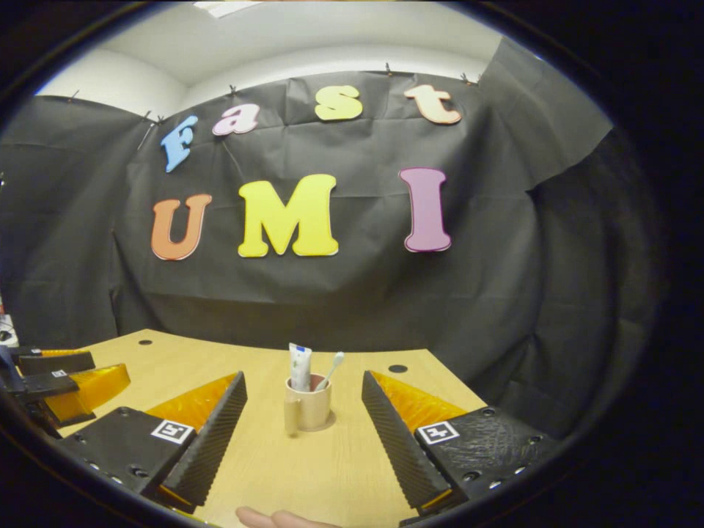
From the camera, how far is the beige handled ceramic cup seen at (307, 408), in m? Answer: About 0.302 m from the camera.
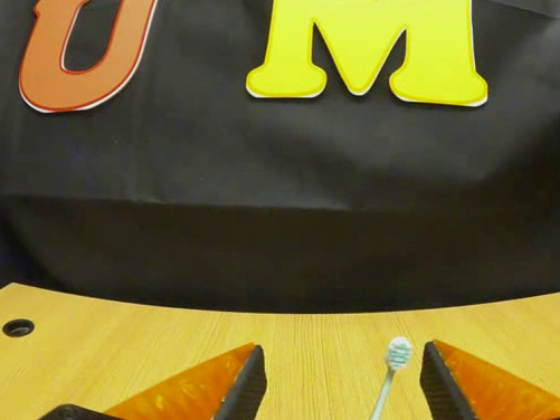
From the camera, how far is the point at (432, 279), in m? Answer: About 0.480 m from the camera.
